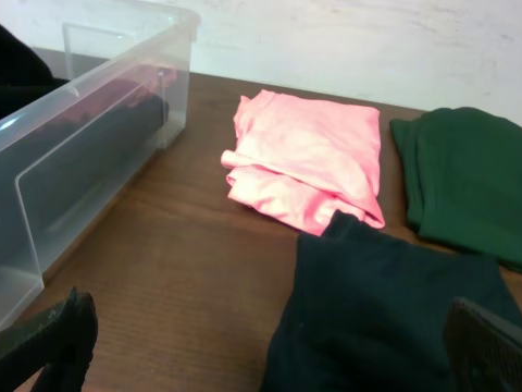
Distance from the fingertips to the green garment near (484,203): 32.2 cm.
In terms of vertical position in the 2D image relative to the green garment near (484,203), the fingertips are further down.
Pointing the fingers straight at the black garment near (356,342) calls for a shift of 5.4 cm right and 10.6 cm down.
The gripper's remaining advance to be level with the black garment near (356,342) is 9.2 cm.
